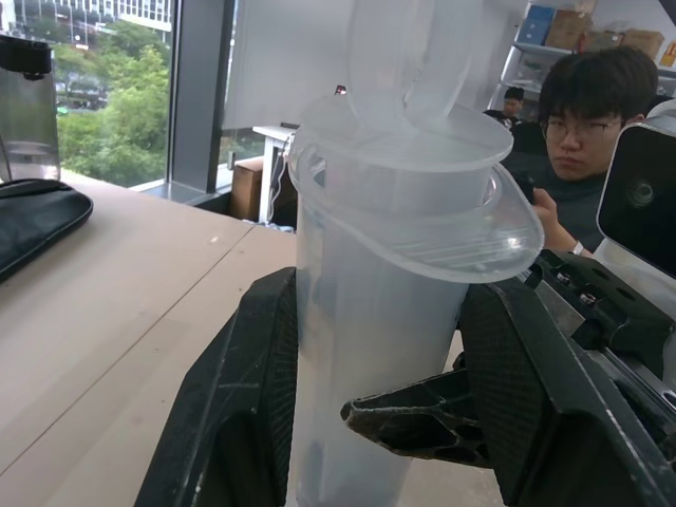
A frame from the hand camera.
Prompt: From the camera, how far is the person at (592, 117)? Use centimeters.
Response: 84.2 centimeters

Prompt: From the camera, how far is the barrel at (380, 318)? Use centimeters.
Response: 8.7 centimeters

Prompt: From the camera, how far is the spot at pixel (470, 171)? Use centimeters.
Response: 8.1 centimeters

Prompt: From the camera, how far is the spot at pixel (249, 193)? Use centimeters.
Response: 121.8 centimeters

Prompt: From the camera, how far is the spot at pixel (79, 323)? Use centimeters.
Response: 34.5 centimeters

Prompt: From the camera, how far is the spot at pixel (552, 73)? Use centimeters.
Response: 88.0 centimeters

